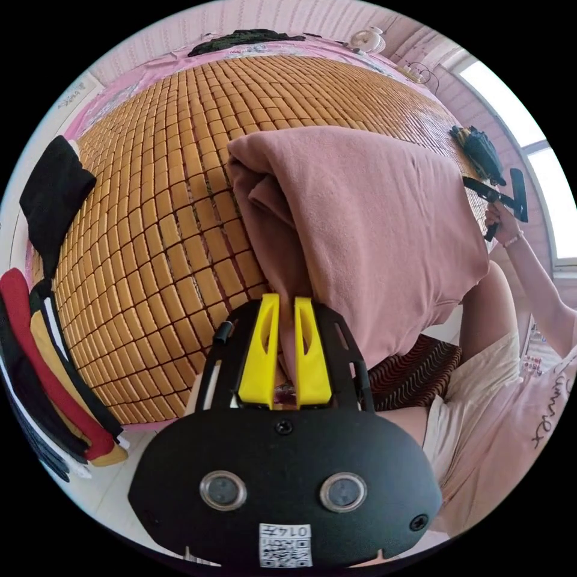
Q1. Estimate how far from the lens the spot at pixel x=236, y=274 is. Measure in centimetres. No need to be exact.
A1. ~21 centimetres.

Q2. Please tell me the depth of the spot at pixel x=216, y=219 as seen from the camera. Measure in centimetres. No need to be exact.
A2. ~20 centimetres.

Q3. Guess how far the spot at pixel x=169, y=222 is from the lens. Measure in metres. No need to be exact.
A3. ~0.19 metres.

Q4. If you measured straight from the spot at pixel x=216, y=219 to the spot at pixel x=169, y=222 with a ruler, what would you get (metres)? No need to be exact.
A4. ~0.07 metres.

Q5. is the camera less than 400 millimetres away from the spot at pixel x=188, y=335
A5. Yes.

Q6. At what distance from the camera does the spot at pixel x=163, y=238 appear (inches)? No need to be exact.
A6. ~7 inches.

